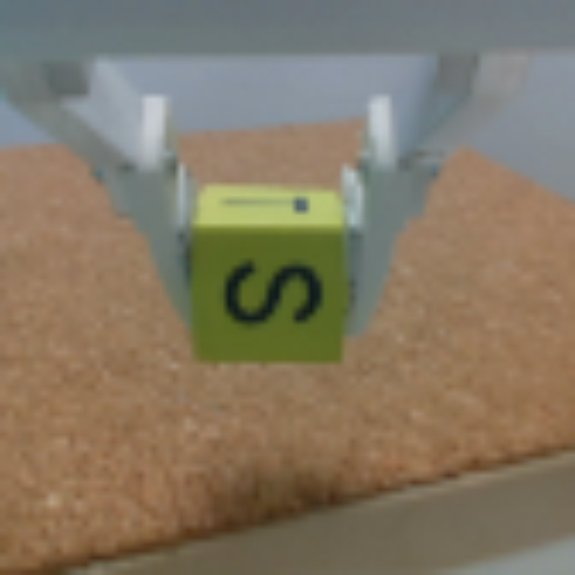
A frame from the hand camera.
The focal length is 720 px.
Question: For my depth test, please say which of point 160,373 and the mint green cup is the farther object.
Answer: not in frame

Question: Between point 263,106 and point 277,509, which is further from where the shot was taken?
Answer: point 263,106

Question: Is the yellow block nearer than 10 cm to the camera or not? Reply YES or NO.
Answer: NO

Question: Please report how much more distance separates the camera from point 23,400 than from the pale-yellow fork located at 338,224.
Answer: no pale-yellow fork visible

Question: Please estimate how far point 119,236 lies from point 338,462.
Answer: 19.9 cm

